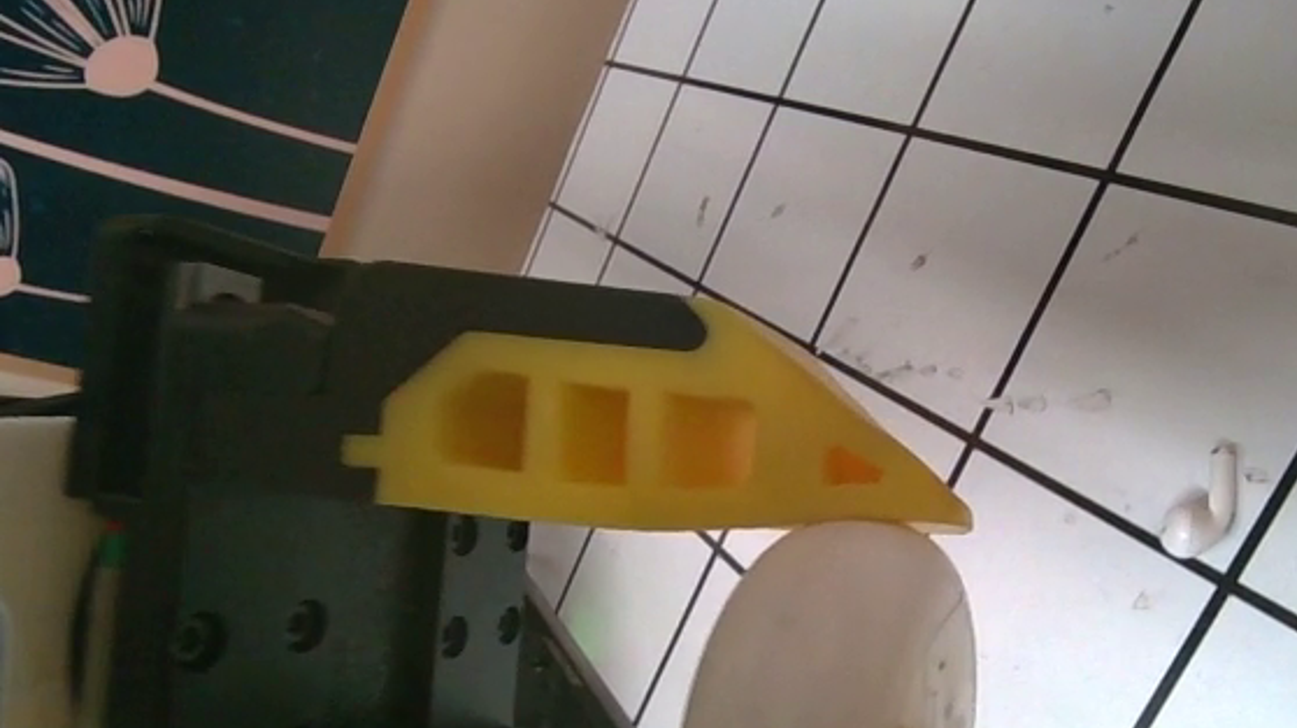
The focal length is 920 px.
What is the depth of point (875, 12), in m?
0.42
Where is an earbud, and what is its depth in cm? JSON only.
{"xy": [1200, 517], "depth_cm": 25.9}
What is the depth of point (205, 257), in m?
0.11
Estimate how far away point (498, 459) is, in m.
0.10
